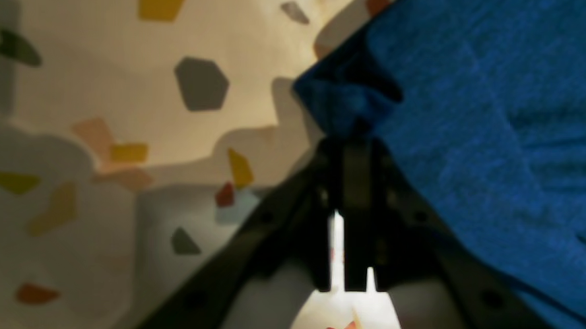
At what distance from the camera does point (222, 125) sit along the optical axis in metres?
0.11

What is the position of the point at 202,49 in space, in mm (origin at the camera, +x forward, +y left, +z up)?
(103, 23, 31)

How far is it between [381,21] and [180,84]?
6.1cm

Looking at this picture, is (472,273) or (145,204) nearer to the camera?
(472,273)

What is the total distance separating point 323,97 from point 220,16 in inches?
1.37

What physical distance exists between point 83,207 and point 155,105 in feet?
0.11

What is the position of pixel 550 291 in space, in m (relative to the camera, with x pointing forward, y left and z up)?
(0.146, -0.118, -0.058)

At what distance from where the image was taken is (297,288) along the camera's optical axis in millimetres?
94

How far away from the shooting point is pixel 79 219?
0.354 feet

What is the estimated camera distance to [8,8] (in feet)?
0.30

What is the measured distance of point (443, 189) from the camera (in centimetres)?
12.6

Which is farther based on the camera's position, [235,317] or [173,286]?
[173,286]

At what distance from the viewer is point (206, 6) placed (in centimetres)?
10.0

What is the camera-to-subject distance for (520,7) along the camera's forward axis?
111 mm

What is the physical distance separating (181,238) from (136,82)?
4.7 centimetres

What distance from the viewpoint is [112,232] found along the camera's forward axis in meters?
0.11

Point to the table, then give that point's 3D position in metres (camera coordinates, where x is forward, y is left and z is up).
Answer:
(117, 72), at (0.101, 0.044, 0.023)

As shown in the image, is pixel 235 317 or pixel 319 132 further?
pixel 319 132

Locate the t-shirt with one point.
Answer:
[578, 106]
